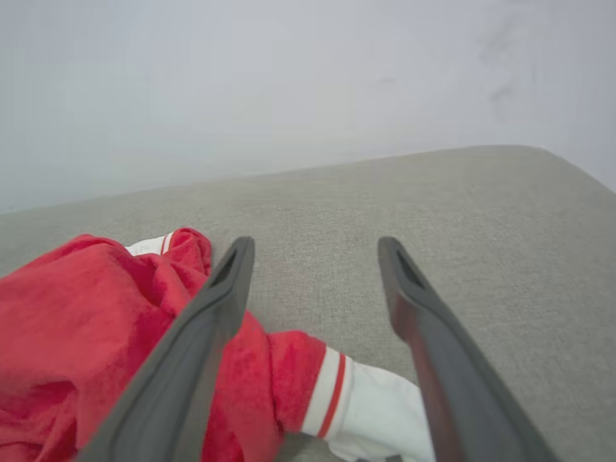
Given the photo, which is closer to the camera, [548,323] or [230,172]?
[548,323]

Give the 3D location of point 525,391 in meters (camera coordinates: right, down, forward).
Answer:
(0.129, 0.095, 0.179)

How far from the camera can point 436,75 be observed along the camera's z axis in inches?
20.83

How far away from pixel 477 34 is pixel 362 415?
0.589 m

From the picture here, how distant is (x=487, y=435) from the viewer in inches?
2.18

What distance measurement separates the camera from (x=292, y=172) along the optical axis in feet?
1.502

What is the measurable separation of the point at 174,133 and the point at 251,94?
0.556 ft

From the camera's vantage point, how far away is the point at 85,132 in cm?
58.9

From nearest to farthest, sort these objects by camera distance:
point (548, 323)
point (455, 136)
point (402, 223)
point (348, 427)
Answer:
point (348, 427) < point (548, 323) < point (402, 223) < point (455, 136)

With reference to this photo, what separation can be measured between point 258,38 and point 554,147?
59.7 cm

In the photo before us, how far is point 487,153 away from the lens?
42.7cm

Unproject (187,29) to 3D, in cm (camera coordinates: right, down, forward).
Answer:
(-19.4, -32.3, 49.3)

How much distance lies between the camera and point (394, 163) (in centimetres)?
42.7

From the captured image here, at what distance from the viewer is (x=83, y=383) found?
138 millimetres

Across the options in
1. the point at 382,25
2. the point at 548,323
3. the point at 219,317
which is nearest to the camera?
the point at 219,317

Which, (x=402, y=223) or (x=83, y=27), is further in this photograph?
(x=83, y=27)

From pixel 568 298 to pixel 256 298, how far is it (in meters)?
0.236

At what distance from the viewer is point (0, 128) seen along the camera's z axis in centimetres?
58.3

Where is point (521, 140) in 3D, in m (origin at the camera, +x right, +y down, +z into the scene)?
(0.418, -0.178, 0.594)

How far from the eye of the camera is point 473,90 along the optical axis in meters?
0.543

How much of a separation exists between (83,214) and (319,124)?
1.340 feet

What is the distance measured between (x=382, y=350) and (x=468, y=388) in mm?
158
